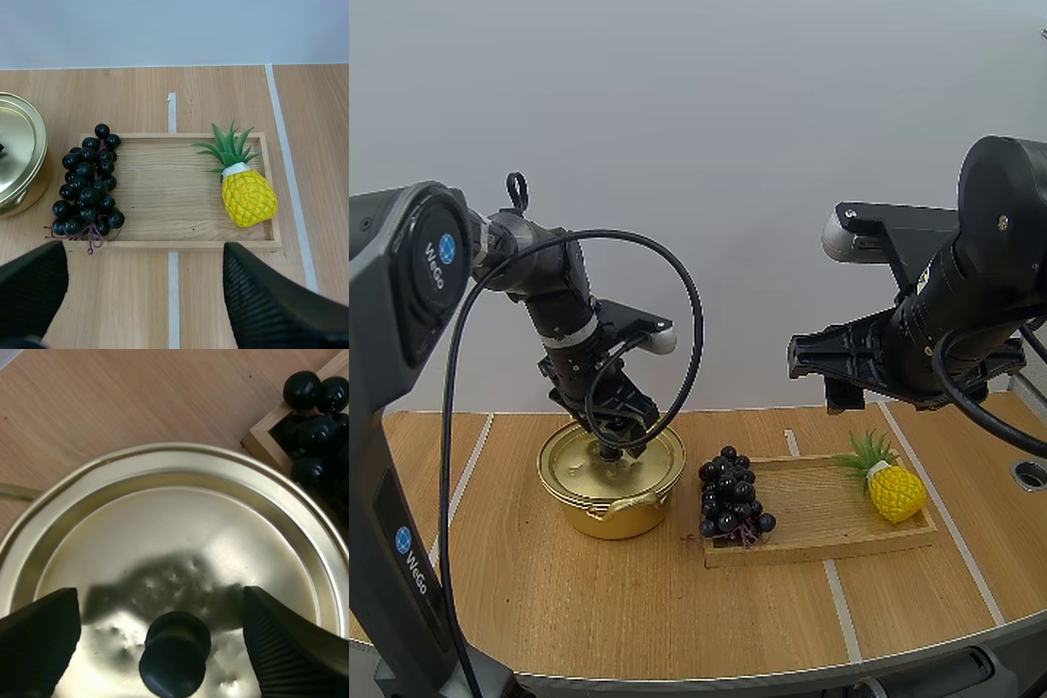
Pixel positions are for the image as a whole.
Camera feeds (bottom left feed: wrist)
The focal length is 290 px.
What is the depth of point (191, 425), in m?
0.20
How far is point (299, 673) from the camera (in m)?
0.07
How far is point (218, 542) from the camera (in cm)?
13.0
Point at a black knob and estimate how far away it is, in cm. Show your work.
Location: (172, 654)
Endpoints: (144, 647), (206, 663)
Apparent size = √((206 - 144)² + (663 - 647)²) = 64 px
Actual size ≈ 2.3 cm
Depth = focal length × actual size / apparent size = 290 × 2.3 / 64 = 10.4 cm
